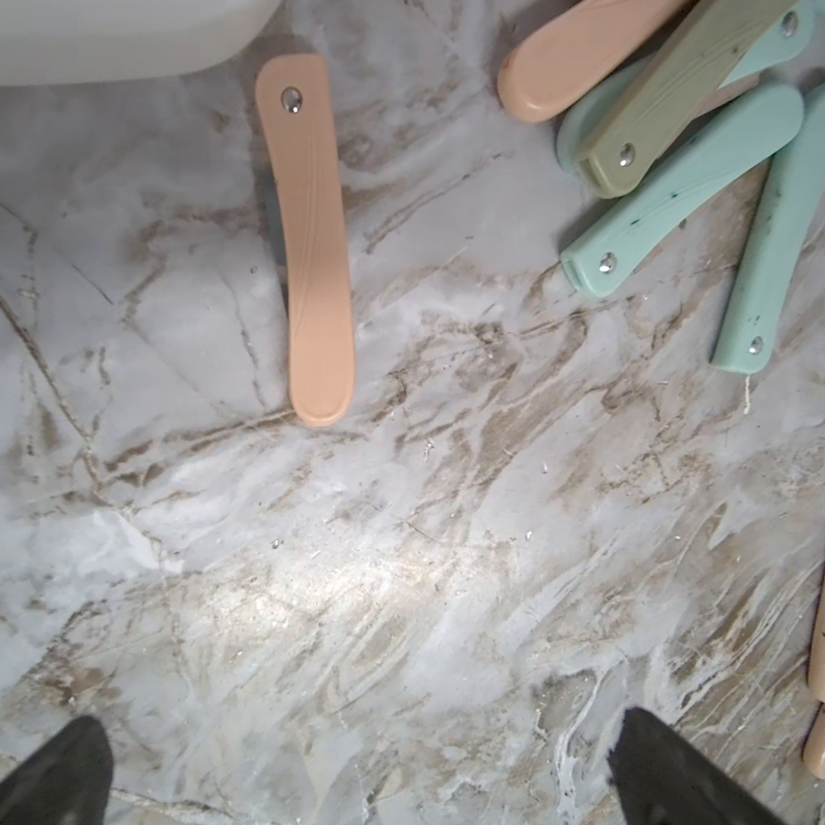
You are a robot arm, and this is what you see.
**Question:** From the jaws, how far left or right is the lone peach knife? I need it in cm. Leave out the unit. Use signs: + is right.
**Answer:** -1.4

**Question:** Which vertical adjustment, up or down in the camera picture, aims the jaws straight at the lone peach knife?
**Answer:** up

**Question:** Estimate how much forward motion is left before the fingertips draw level with the lone peach knife. I need it in cm. Leave out the unit.
**Answer:** 10.1

